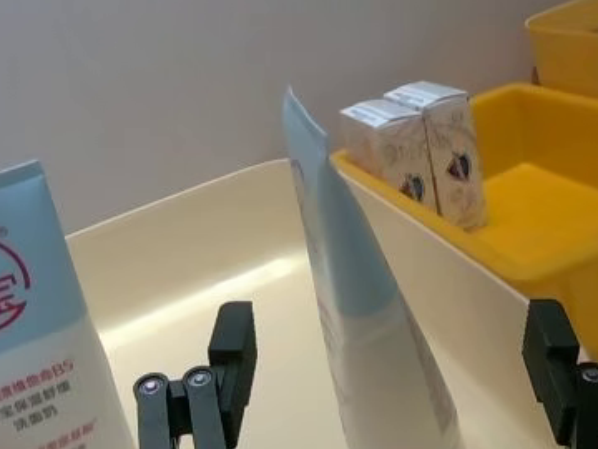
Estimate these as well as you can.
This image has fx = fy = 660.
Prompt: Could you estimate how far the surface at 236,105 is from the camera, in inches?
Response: 18.7

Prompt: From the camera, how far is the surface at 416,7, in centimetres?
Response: 49.0

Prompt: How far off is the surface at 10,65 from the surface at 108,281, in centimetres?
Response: 15.7

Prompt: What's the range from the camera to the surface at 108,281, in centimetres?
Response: 47.9

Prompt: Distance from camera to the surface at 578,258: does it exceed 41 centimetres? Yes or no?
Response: No

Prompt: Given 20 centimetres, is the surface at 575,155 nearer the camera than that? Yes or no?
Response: No

